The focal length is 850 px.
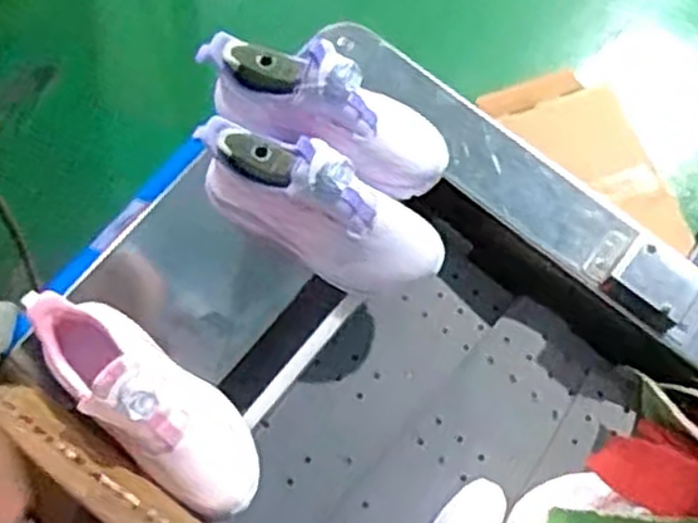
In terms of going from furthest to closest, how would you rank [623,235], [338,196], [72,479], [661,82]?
1. [661,82]
2. [623,235]
3. [338,196]
4. [72,479]

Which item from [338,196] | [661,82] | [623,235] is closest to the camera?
[338,196]

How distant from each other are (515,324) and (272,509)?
11.13 inches

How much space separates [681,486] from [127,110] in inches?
53.42

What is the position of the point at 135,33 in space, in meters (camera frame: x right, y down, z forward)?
(-0.432, -0.463, 1.711)

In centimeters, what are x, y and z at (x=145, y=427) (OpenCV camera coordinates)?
(-15.3, 12.4, 63.7)

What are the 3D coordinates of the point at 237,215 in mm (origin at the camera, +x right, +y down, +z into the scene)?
(-99, -41, 750)

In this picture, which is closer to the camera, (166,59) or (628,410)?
(628,410)

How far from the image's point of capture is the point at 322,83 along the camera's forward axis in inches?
26.78

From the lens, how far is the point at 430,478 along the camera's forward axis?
30.21 inches

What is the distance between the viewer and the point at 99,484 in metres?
0.59

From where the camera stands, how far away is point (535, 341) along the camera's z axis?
0.80m

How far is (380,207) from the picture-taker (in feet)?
2.42

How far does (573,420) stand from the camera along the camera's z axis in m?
0.78

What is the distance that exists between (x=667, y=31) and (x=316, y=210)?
125.2 centimetres

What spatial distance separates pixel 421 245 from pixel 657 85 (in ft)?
3.67

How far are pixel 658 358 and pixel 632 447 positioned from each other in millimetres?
123

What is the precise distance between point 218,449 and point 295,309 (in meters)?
0.15

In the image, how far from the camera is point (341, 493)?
0.77 m

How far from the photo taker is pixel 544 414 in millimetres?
786

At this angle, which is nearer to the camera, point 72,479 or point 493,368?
point 72,479

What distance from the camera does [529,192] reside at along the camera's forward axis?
0.80 meters

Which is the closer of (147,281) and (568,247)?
(568,247)
